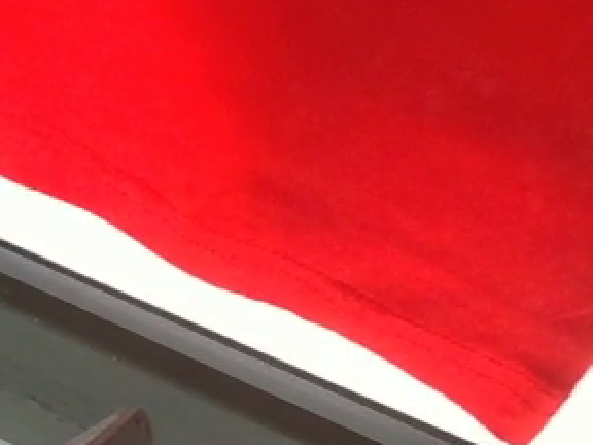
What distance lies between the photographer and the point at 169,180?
0.169 m

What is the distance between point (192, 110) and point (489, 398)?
85 mm

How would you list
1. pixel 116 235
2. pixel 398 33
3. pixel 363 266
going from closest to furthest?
pixel 398 33, pixel 363 266, pixel 116 235

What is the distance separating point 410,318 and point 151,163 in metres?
0.061

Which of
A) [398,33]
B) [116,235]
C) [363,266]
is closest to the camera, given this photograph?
[398,33]

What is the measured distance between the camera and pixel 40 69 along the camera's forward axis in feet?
0.540

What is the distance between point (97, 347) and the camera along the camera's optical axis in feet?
0.849

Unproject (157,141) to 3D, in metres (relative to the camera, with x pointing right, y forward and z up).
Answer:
(-0.027, 0.162, 0.015)

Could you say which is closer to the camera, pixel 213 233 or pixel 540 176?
pixel 540 176

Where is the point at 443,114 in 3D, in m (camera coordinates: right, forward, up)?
(0.023, 0.124, 0.016)

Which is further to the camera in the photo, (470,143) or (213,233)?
(213,233)

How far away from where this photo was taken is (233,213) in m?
0.167

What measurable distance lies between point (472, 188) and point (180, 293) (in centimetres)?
10.2

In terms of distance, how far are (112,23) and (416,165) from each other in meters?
0.058

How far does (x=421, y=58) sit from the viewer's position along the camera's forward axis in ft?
0.391

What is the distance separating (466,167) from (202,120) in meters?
0.050

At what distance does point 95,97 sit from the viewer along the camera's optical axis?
0.163 metres

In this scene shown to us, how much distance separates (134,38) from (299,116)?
32 millimetres

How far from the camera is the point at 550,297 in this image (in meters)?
0.141

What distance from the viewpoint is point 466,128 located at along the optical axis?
0.124 metres

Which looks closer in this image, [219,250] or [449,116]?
[449,116]

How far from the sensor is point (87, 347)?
26.2 centimetres

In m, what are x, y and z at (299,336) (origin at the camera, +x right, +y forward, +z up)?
(0.001, 0.197, -0.028)
